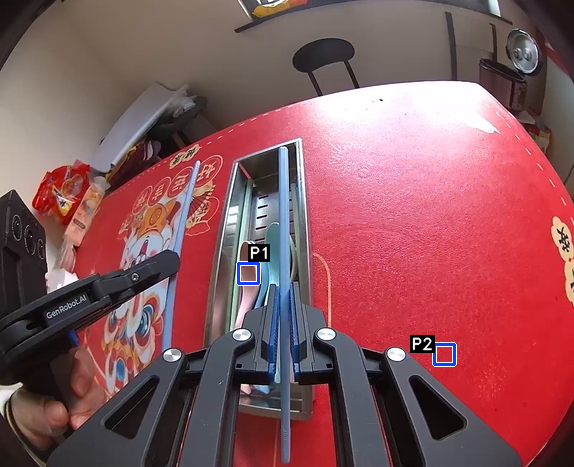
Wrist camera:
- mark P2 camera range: 126 millimetres
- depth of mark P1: 211 millimetres
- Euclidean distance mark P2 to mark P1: 196 millimetres
